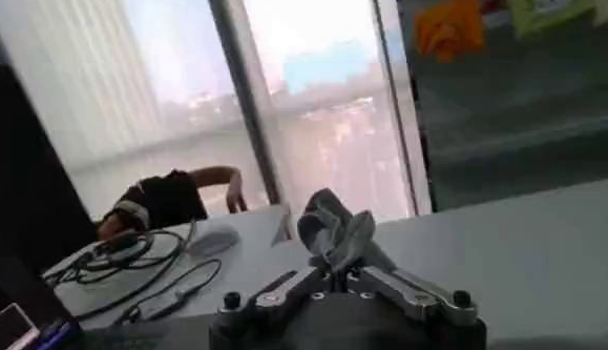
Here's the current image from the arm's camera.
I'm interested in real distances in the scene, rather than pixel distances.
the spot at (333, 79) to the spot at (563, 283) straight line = 55.3 in.
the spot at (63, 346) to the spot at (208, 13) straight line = 62.3 in.
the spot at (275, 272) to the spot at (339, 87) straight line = 49.4 in.
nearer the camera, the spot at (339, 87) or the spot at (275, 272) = The spot at (275, 272).
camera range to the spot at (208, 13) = 66.2 in.
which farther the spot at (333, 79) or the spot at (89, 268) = The spot at (333, 79).
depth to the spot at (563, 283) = 13.8 in.
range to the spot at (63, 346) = 18.6 in.
